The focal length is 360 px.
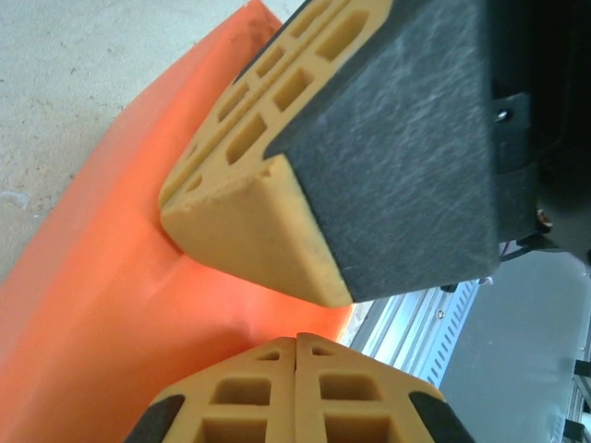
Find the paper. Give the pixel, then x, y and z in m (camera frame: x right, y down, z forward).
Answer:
(111, 305), at (-0.037, 0.018, 0.073)

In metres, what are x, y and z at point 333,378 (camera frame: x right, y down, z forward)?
(0.008, 0.032, 0.071)

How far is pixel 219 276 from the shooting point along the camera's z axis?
89 mm

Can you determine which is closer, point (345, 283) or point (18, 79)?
point (345, 283)

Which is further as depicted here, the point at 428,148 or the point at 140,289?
the point at 140,289

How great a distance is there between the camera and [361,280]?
0.066m

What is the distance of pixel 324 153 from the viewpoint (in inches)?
2.01

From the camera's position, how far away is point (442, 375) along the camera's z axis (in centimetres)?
41.1

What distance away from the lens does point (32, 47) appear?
19.9 cm

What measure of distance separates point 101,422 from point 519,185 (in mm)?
95

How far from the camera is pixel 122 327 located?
74 mm

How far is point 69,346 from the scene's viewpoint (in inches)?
2.69

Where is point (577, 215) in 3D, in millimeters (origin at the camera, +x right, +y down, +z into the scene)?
(56, -1, 70)

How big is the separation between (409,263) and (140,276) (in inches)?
2.17

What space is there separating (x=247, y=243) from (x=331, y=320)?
5.4 cm

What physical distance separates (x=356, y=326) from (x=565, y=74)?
0.304 meters

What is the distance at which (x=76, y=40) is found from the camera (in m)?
0.212

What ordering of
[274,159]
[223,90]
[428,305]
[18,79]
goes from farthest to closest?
[428,305] → [18,79] → [223,90] → [274,159]
